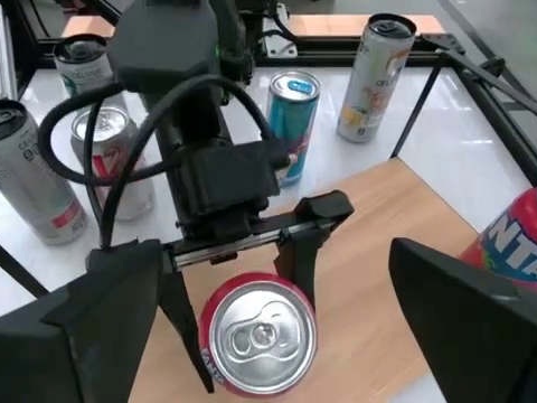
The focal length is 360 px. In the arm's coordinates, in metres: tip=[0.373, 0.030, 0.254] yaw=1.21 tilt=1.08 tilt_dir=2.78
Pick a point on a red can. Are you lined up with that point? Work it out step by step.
Red can: at (257, 329)
Where the gripper would land, going straight down: (265, 364)
Offset right in the image ~ -0.004 m
Offset up in the image ~ 0.017 m
Image right, in the arm's axes = (cos(yaw), sin(yaw)) = (cos(1.21), sin(1.21)) = (0.353, 0.936)
Image up, in the arm's axes = (-sin(yaw), cos(yaw)) = (-0.936, 0.353)
Move = offset right * image right + offset up * image up = -0.004 * (0.353, 0.936) + 0.017 * (-0.936, 0.353) = (-0.017, 0.002) m
Goal = tip + move = (0.373, 0.030) + (-0.017, 0.002) = (0.356, 0.032) m
Length of the move = sqrt((-0.017)**2 + 0.002**2) = 0.017 m
Lined up (within 0.02 m)? 0.017 < 0.02, so yes
